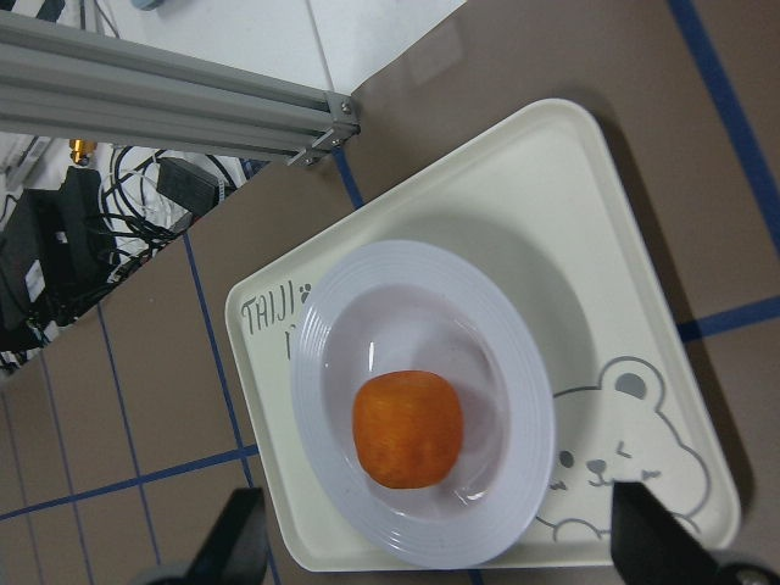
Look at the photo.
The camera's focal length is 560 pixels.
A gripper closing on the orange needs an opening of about 6.9 centimetres.
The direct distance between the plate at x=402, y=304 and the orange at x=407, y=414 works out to 9.9 centimetres.
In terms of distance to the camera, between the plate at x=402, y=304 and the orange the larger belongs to the plate.
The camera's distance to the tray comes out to 34.8 centimetres.
